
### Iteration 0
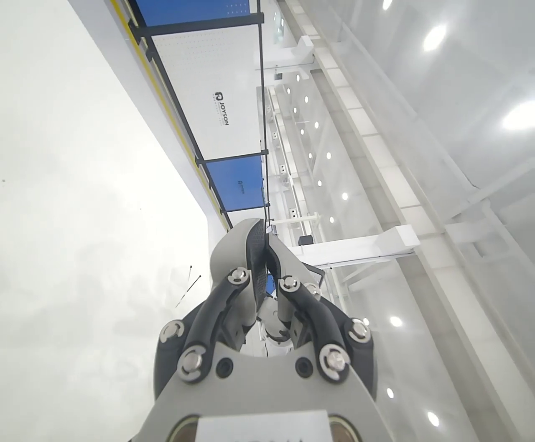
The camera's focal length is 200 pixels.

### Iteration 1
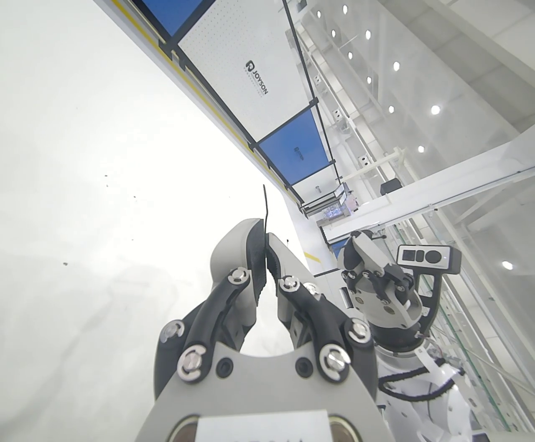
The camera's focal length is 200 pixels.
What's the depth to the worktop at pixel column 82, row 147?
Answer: Around 0.17 meters.
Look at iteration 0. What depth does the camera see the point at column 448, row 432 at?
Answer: Around 2.58 meters.
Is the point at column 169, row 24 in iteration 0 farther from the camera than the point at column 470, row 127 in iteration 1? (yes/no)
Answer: No.
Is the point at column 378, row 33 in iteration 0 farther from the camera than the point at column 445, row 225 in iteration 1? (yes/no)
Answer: No.
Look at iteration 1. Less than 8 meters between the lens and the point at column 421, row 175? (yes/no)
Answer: Yes.
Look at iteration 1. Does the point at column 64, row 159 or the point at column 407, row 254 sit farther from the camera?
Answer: The point at column 407, row 254.
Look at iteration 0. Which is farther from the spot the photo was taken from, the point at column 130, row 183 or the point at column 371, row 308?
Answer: The point at column 371, row 308.
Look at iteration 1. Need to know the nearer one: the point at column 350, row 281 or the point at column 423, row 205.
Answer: The point at column 350, row 281.
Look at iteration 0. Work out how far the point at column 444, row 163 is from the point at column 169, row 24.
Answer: Around 3.85 meters.
